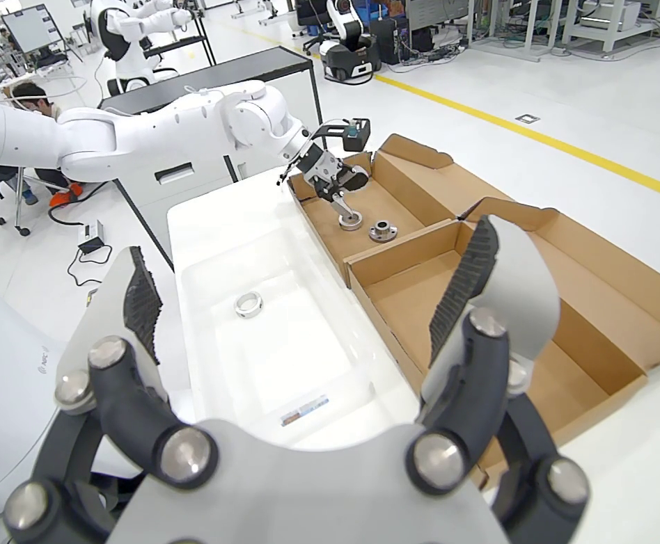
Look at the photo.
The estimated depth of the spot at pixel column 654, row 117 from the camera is 2089 millimeters.
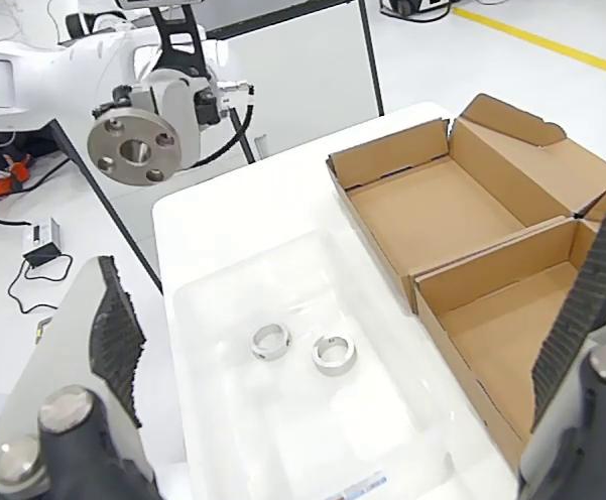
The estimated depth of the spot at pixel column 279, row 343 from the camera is 600 millimeters.
